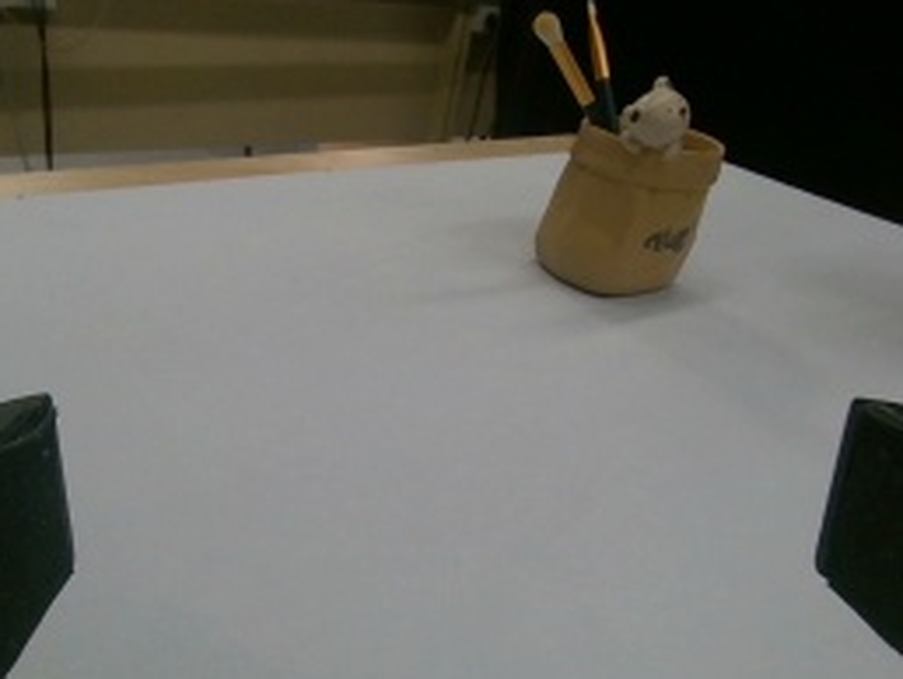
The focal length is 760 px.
If the photo is cropped starting at the lower edge, would the paintbrush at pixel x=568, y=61 be removed before the tan cup?

No.

If the image were cropped to keep only x < width / 2, would the tan cup be cut out?

Yes.

Would the tan cup have a bigger row number than the paintbrush in an image array where row 0 is the top?

Yes.

